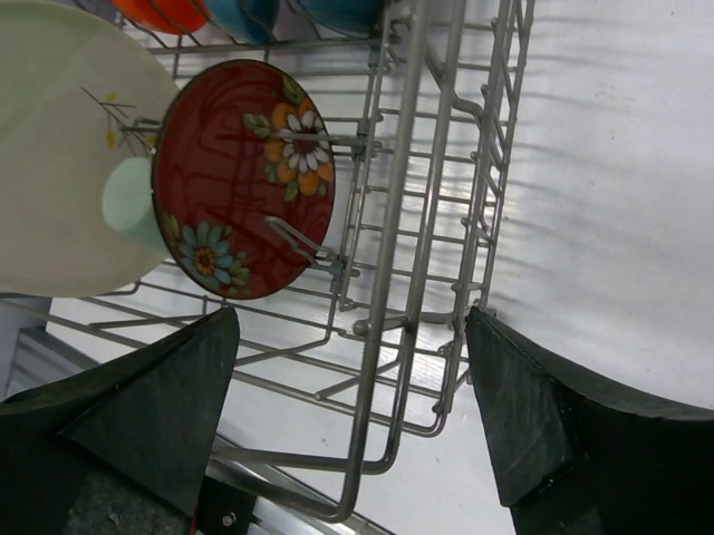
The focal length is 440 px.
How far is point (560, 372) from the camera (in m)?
0.090
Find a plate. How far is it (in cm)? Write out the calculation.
Position in the image: (229, 172)
Endpoints: (243, 60), (243, 298)
Size in pixels = 298 - 60 = 238 px
Real size ≈ 15.2 cm
Distance = focal length * real size / size in pixels = 440 * 15.2 / 238 = 28.1 cm
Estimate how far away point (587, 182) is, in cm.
32.5
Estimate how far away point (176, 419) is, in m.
0.103
